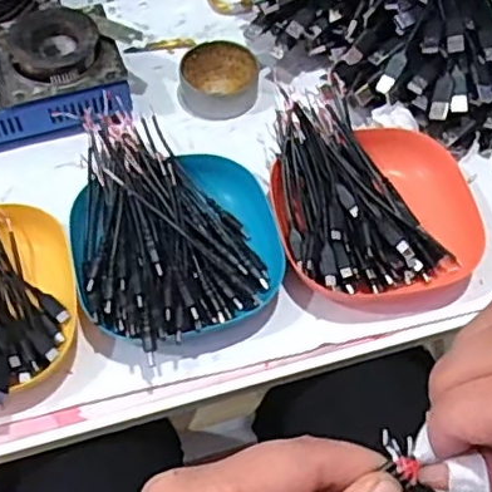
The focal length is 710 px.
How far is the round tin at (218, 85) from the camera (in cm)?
58.3
